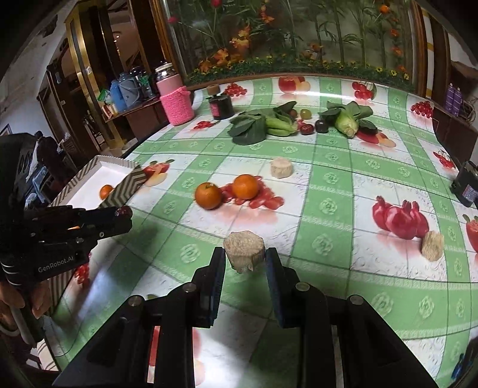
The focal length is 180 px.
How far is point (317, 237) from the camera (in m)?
0.169
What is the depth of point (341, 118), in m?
0.277
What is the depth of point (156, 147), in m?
0.394
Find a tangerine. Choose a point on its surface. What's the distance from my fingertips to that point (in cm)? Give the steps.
Where the fingertips would meet: at (245, 256), depth ≈ 12.9 cm
Tangerine: at (244, 185), depth ≈ 20.5 cm
Forward = object depth − fingertip depth = 20.5 − 12.9 = 7.6 cm
Right of the fingertips ≈ 0.0 cm
Down from the fingertips ≈ -5.9 cm
Straight-line distance = √(forward² + right² + down²) = √(7.6² + 0.0² + (-5.9)²) = 9.6 cm
